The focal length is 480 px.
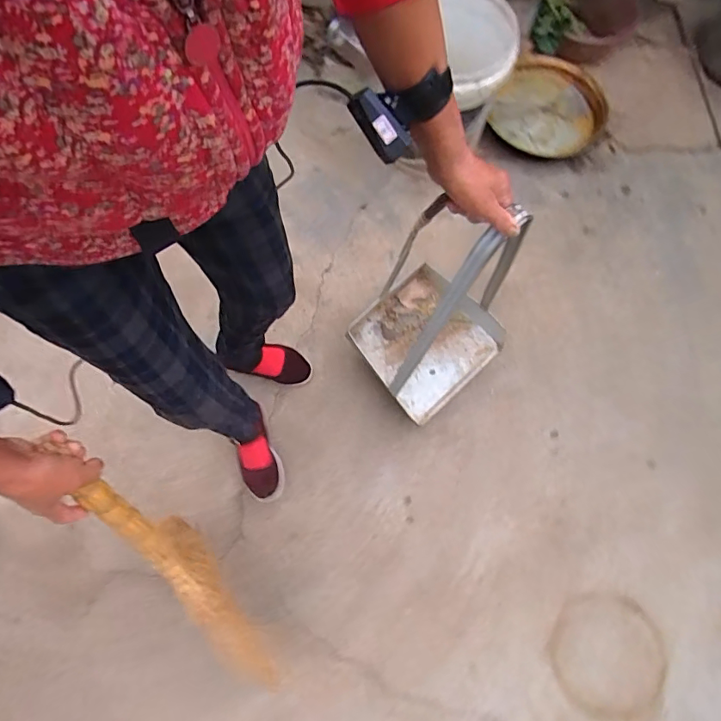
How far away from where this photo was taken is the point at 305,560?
1.093 m

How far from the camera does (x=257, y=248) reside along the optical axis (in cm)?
67.4

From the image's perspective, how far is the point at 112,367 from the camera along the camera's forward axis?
0.564 meters

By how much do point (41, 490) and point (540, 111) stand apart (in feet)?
5.146

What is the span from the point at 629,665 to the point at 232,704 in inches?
33.16

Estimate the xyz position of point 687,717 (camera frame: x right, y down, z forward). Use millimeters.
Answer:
(670, 732, 984)

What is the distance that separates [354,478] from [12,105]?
3.457 ft

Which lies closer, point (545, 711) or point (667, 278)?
point (545, 711)

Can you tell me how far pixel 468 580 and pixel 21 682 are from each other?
0.967 m

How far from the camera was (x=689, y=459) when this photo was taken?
3.857ft

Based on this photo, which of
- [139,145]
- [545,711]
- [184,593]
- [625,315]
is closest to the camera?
[139,145]

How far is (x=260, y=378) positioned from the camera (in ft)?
3.909

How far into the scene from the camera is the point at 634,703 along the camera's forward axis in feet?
3.306

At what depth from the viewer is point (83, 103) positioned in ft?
0.602

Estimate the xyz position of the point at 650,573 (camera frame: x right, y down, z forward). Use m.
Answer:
(0.653, 0.479, 1.081)

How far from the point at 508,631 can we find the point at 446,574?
0.570 feet

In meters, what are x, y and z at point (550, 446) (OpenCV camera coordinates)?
(0.457, 0.208, 1.158)

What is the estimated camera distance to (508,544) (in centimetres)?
110.3

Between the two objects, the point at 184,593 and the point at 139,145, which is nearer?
the point at 139,145

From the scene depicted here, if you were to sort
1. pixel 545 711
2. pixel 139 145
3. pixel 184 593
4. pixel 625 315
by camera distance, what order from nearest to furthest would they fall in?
1. pixel 139 145
2. pixel 184 593
3. pixel 545 711
4. pixel 625 315

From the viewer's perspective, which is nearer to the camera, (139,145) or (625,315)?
(139,145)

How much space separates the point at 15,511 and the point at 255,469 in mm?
629

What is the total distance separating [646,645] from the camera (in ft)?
3.413
